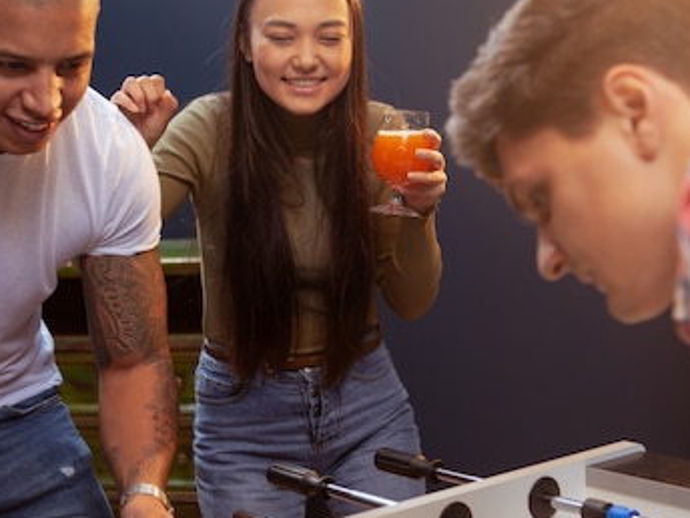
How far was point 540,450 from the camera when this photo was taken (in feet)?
14.4

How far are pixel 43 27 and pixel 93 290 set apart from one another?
1.73 ft

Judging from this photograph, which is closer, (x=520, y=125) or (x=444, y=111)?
(x=520, y=125)

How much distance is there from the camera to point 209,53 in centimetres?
459

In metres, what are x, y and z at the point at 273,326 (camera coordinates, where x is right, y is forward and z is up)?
(-0.14, 2.66, -0.13)

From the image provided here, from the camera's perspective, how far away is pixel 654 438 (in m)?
4.19

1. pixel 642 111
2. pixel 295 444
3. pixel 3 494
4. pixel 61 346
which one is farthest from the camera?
pixel 61 346

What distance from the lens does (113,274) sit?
7.76 ft

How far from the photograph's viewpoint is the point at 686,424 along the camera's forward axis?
13.6ft

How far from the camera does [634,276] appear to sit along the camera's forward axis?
3.42ft

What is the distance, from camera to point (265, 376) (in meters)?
2.69

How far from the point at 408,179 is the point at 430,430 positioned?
204 centimetres

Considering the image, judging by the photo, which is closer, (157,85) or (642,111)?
(642,111)

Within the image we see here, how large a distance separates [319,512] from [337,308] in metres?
0.50

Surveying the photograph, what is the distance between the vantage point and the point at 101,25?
4.68 metres

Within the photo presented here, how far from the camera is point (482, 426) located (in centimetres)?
443

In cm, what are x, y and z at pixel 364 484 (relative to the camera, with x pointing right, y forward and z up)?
(4, 269, -45)

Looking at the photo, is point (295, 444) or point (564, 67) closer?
point (564, 67)

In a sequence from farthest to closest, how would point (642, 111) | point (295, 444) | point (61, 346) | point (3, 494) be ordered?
1. point (61, 346)
2. point (295, 444)
3. point (3, 494)
4. point (642, 111)

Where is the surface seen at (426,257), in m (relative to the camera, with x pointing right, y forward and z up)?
(0.17, 2.82, 0.00)

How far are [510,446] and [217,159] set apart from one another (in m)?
2.00

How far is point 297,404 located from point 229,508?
246 mm

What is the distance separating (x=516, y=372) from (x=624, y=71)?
3.40 meters
